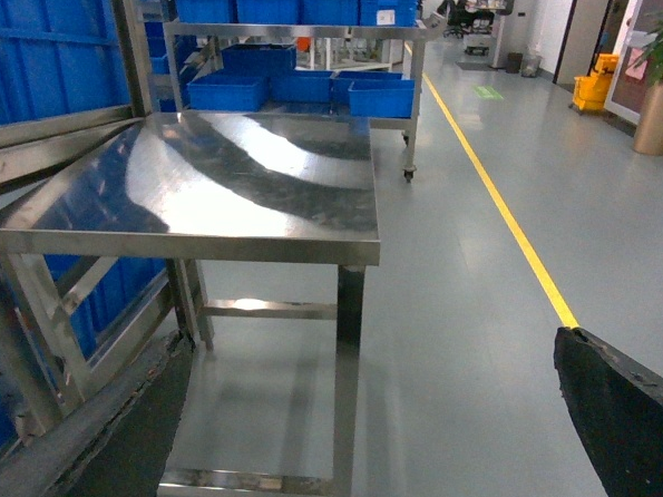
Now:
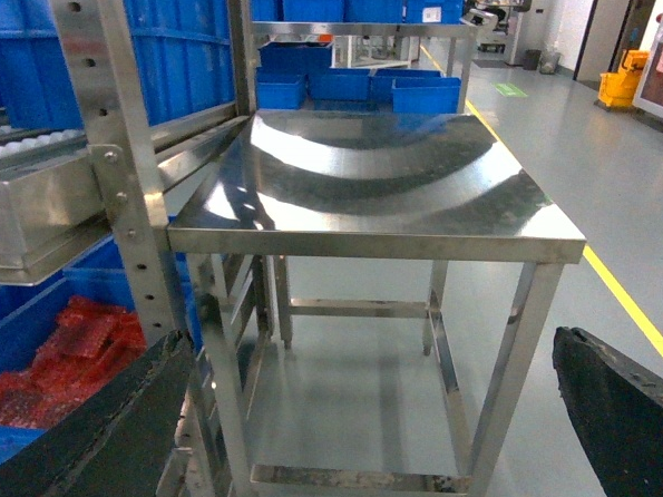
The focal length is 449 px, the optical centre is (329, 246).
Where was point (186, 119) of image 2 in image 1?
[46, 121]
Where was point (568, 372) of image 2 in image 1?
on the gripper
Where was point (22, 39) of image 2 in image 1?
out of view
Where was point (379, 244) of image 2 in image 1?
[180, 245]
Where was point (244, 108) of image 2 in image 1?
[139, 110]
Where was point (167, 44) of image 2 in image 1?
[27, 45]
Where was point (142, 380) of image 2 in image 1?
on the gripper
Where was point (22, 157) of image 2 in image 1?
out of view
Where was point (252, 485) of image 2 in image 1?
hidden
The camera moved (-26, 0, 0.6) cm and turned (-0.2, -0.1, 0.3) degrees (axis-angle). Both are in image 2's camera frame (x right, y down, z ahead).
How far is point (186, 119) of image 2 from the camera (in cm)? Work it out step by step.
Match in image 1: (46, 121)
Lens distortion: small
Without the rotation = (46, 121) rotated by (0.2, 0.1, -0.3) degrees = (46, 121)
Shift in x = 46 − 186 = -140 px
Pixels from centre = 46 − 329 = -283 px
Depth = (focal length × move right − pixels from centre × move ahead) / shift = (449 × (-26) − (-283) × 0.6) / (-140) = (-11674 − (-169.8)) / (-140) = -11504.2 / (-140) = 82.2 cm
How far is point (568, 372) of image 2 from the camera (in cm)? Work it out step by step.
Match in image 1: it moves with the camera, so can't triangulate
Depth by eye ≈ 9.5 cm
